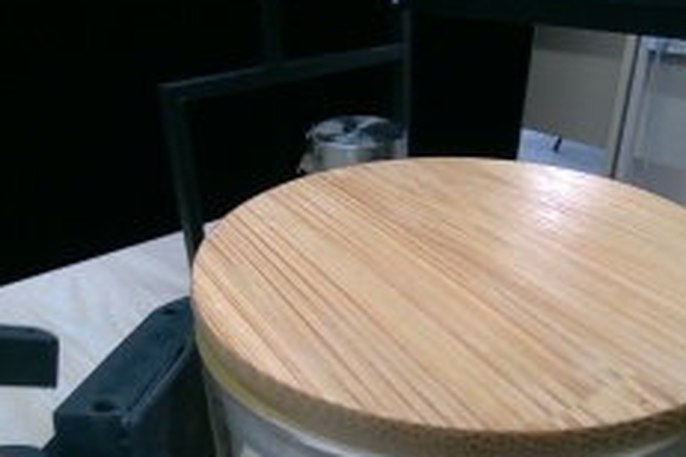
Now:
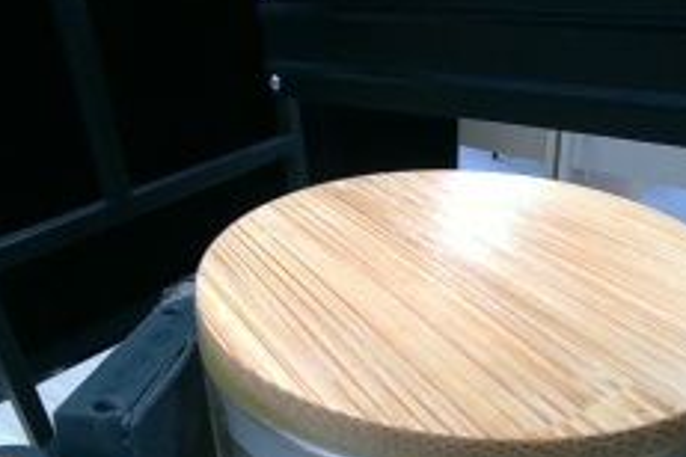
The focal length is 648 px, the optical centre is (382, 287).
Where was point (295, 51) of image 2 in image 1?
out of view
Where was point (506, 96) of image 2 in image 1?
[586, 5]
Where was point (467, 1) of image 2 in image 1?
out of view
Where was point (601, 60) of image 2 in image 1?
out of view
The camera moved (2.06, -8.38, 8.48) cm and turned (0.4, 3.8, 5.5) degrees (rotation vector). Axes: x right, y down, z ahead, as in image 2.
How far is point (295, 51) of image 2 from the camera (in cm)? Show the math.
Same point in image 1: out of view, so can't triangulate
Depth ~ 36.1 cm
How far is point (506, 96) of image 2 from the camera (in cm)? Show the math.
Same point in image 1: (586, 5)
Lens distortion: small
Without the rotation = (586, 5) rotated by (-0.4, -3.8, -5.5) degrees = (512, -1)
Parallax in y = -1 - 96 = -97 px
Pixels from centre = -1 - 287 = -288 px
Depth = (focal length * move down - pixels from centre * move ahead) / parallax = (648 * (-8.38) - (-288) * 8.48) / (-97) = (-5430.24 - (-2442.24)) / (-97) = -2988 / (-97) = 30.8 cm
